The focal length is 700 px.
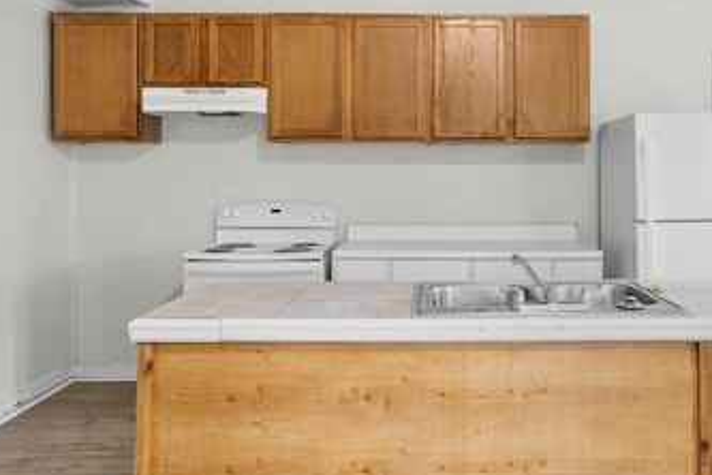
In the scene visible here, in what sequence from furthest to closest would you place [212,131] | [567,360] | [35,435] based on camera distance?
[212,131], [35,435], [567,360]

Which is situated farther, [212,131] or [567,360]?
[212,131]

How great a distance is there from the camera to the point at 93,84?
409 centimetres

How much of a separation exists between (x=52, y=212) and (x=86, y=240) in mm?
306

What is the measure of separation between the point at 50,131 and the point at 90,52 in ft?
1.69

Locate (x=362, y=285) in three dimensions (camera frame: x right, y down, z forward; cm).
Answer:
(3, 16, 243)

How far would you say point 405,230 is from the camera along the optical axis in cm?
427

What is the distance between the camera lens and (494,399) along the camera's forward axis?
1902 millimetres

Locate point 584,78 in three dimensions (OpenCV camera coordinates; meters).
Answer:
(1.29, -0.90, 3.75)

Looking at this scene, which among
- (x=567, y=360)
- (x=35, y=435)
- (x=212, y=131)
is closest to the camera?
(x=567, y=360)

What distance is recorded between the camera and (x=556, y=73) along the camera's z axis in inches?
148

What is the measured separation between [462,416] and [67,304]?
10.7 feet

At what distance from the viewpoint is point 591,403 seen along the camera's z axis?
6.14 feet

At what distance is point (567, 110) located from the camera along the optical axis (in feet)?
12.4

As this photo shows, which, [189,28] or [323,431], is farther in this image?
[189,28]

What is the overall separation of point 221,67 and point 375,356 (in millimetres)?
2547

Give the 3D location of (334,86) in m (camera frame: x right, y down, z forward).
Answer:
(-0.11, -0.86, 3.92)

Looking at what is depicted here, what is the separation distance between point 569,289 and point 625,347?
1.66 feet

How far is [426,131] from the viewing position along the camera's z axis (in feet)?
12.8

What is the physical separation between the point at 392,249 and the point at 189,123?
4.91 feet

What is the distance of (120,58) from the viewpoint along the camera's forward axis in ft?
13.3

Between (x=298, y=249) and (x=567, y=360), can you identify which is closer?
(x=567, y=360)

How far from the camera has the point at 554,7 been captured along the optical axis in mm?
4068
